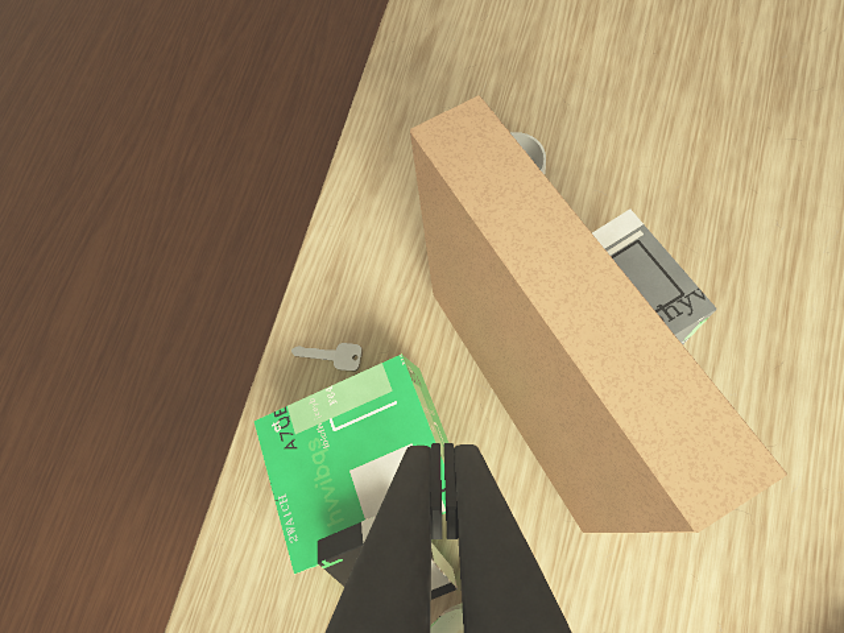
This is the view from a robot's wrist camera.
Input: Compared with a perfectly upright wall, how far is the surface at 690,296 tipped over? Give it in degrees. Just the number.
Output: 90
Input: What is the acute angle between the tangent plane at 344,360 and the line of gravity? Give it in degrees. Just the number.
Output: 90
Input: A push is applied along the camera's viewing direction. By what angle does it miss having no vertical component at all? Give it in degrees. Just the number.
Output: 68
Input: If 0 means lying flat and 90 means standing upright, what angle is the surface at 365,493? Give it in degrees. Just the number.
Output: 0
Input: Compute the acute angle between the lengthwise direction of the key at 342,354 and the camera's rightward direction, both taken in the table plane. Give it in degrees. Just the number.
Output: 9
